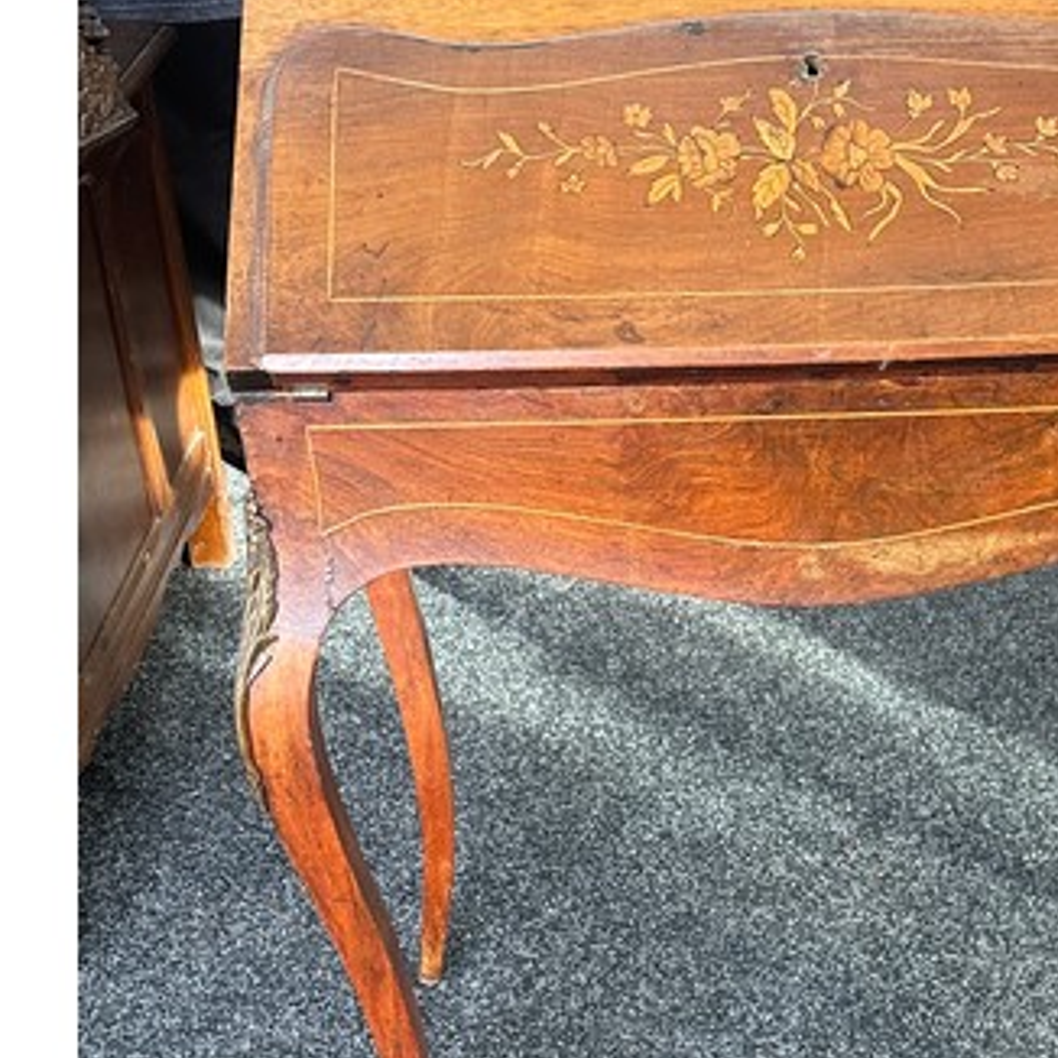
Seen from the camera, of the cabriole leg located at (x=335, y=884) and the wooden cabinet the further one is the wooden cabinet.
